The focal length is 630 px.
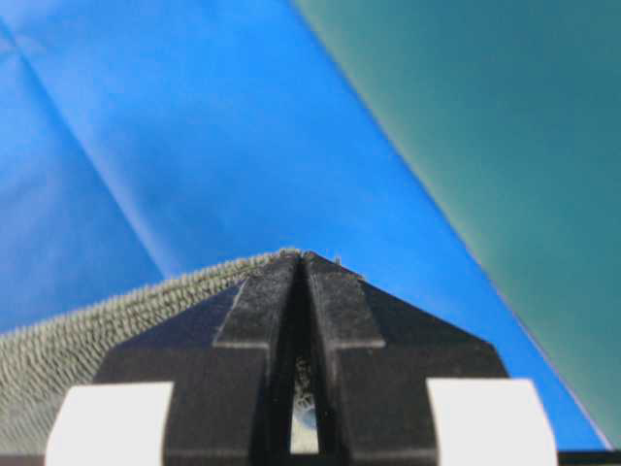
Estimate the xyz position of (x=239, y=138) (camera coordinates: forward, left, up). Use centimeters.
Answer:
(34.2, 3.6, 5.6)

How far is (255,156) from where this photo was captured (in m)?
0.340

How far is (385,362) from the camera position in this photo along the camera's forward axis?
80mm

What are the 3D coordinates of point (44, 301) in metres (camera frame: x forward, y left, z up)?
(0.301, 0.125, -0.028)

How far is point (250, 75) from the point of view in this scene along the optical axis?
353mm

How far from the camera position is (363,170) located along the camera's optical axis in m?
0.347

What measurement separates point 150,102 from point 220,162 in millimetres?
51

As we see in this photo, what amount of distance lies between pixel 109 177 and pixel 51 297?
0.220ft

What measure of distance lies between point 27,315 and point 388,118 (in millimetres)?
214

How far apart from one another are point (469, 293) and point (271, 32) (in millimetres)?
185

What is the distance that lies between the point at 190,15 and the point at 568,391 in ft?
0.958

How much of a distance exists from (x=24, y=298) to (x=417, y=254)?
0.198 meters

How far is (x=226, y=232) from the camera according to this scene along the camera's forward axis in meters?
0.325

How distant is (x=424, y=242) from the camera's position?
1.114 ft

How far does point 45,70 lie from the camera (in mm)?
338

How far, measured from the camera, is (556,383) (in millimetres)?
329

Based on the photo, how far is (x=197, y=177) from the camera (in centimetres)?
33.2

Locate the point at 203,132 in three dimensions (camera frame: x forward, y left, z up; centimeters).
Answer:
(34.0, 5.6, 5.9)
